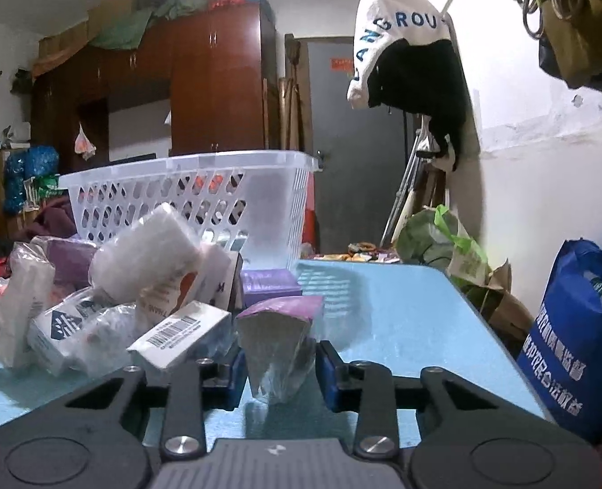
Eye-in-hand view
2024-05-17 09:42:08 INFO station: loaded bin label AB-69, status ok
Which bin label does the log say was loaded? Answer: The log says bin label AB-69 was loaded.
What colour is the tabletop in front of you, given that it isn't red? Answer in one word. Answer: Blue
Distance between the table at <397, 314> and pixel <265, 93> please
(Unit: meters) Roughly is fine. Return JSON. Answer: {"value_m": 2.5}
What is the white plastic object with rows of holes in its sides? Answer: It is a plastic basket.
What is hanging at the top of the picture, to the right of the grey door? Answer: It is a black and white garment with lettering on it.
